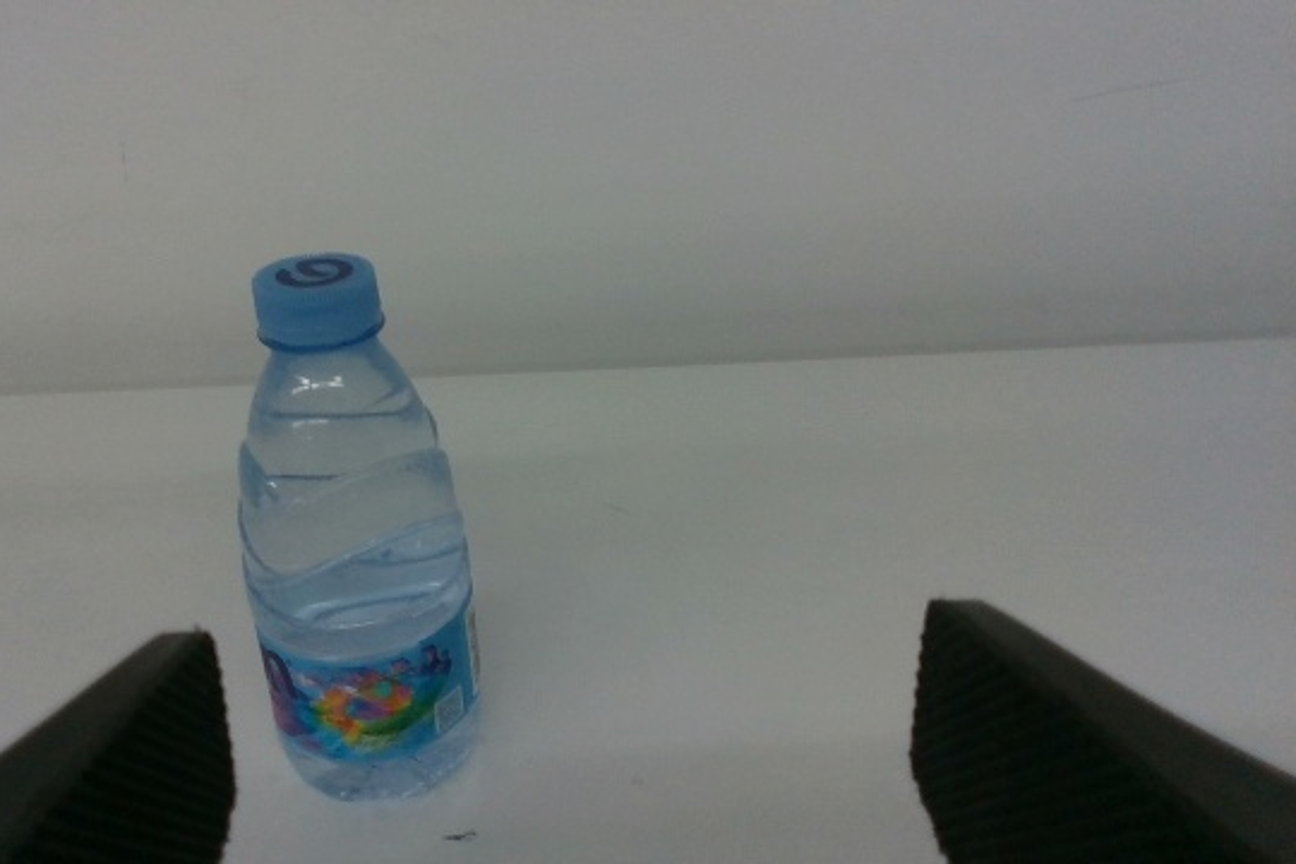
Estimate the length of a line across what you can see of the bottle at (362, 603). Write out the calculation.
True size ≈ 16.0 cm
Edge pixels: (305, 258), (394, 795)
Apparent size = sqrt((394 - 305)^2 + (795 - 258)^2) = 544 px
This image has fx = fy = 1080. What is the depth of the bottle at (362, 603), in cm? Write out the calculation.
Distance from the camera = focal length * true size / apparent size = 1080 * 16.0 / 544 = 31.8 cm
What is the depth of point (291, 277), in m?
0.287
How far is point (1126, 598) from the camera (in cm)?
40.3
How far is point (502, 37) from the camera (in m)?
0.563
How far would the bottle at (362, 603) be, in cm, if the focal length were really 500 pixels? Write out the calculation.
Distance from the camera = focal length * true size / apparent size = 500 * 16.0 / 544 = 14.7 cm
